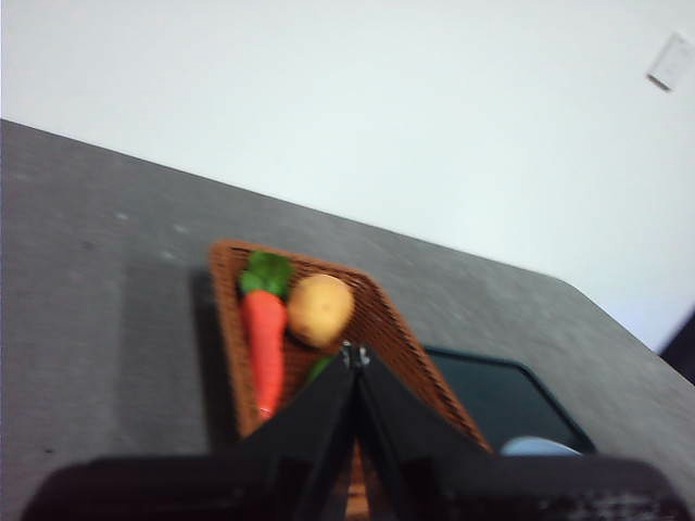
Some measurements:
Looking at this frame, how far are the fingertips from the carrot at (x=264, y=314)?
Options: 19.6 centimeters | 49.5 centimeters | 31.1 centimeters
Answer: 31.1 centimeters
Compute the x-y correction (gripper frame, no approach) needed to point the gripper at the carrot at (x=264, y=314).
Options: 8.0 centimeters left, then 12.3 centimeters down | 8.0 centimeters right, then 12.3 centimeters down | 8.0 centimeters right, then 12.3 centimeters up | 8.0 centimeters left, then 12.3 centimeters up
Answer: 8.0 centimeters left, then 12.3 centimeters down
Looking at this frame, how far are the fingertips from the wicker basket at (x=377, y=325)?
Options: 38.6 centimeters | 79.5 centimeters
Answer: 38.6 centimeters
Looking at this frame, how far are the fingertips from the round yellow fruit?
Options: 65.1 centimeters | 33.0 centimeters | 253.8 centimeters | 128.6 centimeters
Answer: 33.0 centimeters
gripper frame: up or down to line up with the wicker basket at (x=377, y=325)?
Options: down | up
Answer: down
